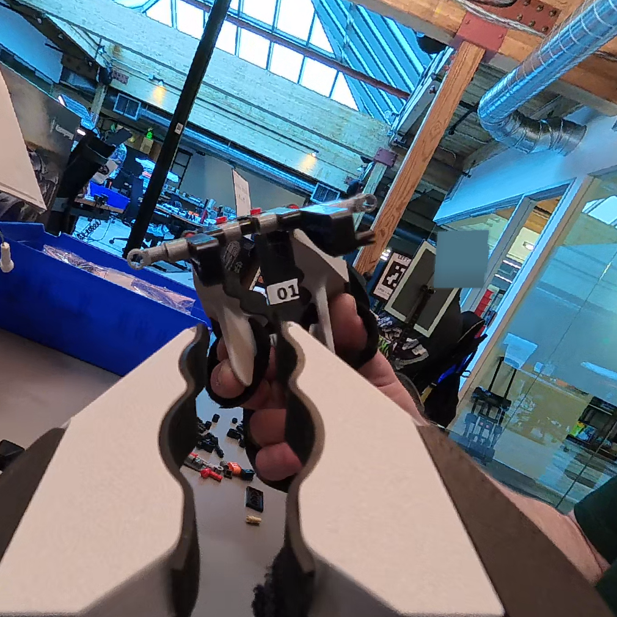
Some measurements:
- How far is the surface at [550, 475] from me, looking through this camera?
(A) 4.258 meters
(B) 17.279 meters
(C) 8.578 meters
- A
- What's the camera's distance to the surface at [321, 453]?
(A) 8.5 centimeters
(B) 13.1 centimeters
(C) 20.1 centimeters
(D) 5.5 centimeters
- A
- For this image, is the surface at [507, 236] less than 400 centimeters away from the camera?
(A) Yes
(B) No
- B
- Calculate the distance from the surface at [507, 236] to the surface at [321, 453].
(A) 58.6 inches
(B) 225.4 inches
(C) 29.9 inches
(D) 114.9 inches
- B
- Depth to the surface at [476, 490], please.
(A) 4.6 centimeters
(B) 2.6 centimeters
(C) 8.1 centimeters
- C
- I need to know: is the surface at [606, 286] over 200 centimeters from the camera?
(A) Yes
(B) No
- A
